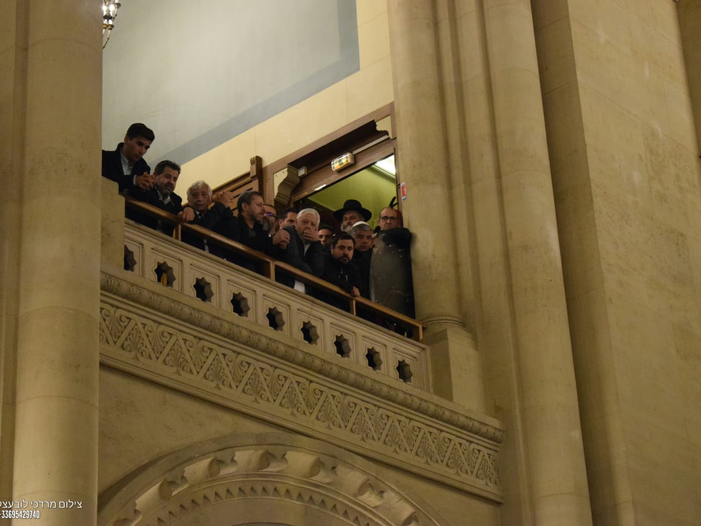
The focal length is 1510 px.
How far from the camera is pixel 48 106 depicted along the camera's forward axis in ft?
29.0

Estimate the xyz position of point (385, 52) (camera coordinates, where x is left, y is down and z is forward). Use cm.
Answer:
(-35, -208, 1491)

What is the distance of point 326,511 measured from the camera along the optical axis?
34.4 ft

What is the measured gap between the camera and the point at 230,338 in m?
9.78

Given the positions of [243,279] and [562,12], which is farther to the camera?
[562,12]

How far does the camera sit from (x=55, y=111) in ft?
29.0

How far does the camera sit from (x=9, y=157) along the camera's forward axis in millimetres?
8788

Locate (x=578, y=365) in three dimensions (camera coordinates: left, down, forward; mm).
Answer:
(-1833, 822, 12118)

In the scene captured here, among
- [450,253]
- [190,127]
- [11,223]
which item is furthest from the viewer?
[190,127]

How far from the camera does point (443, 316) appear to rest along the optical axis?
39.4ft

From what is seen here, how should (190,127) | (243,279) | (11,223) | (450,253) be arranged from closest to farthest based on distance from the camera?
(11,223) < (243,279) < (450,253) < (190,127)

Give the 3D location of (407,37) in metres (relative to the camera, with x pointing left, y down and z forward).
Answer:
(-0.50, -1.96, 13.10)

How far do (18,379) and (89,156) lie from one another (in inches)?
58.4

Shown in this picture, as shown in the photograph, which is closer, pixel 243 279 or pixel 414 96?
pixel 243 279

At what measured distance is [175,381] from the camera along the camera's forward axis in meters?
9.35

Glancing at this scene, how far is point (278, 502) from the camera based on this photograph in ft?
33.2

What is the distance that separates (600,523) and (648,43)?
5120 millimetres

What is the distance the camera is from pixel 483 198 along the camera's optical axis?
40.8 ft

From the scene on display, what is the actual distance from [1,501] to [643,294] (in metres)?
6.61

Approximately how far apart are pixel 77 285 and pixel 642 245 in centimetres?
612

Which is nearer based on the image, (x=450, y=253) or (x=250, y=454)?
(x=250, y=454)

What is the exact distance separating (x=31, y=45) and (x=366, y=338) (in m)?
3.56

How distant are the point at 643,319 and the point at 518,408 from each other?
1609 millimetres
